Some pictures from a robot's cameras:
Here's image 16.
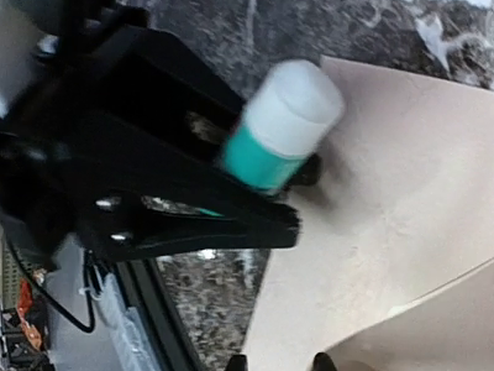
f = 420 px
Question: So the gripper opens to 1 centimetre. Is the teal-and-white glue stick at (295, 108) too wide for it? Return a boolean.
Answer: true

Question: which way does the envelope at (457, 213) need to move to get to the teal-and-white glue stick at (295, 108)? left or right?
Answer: left

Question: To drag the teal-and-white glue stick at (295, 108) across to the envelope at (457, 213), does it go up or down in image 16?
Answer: down

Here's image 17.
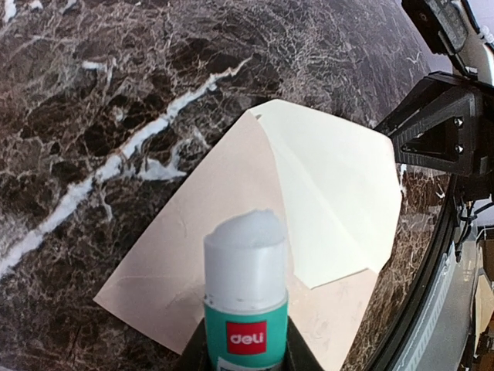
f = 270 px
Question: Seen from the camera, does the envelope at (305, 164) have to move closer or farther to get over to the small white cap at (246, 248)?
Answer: closer

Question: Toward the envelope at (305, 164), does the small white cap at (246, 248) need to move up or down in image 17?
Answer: up

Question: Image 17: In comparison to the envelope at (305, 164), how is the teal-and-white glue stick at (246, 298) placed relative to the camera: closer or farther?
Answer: closer

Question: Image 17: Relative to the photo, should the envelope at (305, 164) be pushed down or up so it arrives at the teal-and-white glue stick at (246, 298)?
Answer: down

